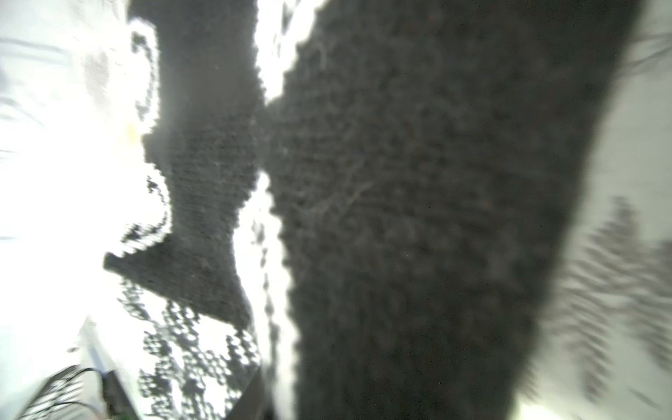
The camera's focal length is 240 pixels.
### Distance of the surface at (169, 193) from the lens? Tell me briefly.
Looks like 13.7 centimeters.

### Please tell me the depth of the surface at (53, 34) as seen from the camera. Answer in a sentence.
That's 37.3 centimeters.

### How much distance separates the camera from the surface at (242, 84)? Tell me briefly.
Maybe 9.6 centimeters.

### Depth-wise, the surface at (68, 187) or the surface at (155, 158): which comes first? Answer in a sentence.
The surface at (155, 158) is in front.

### i need the depth for the surface at (142, 23)
Tell me briefly.
Depth: 12.9 centimeters.

